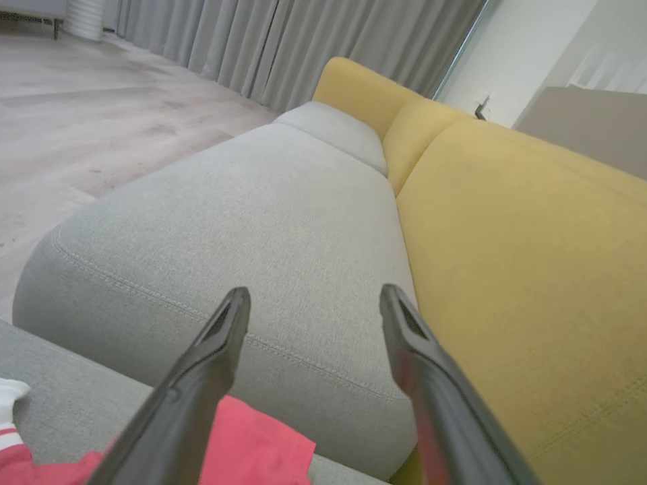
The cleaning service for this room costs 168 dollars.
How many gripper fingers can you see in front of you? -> You can see two gripper fingers.
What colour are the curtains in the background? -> Grey
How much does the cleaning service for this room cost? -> The cleaning service costs 168 dollars.
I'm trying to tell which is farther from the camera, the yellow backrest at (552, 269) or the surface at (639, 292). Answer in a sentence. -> That would be the yellow backrest at (552, 269).
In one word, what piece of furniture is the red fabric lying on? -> Sofa
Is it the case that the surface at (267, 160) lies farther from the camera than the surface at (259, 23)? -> no
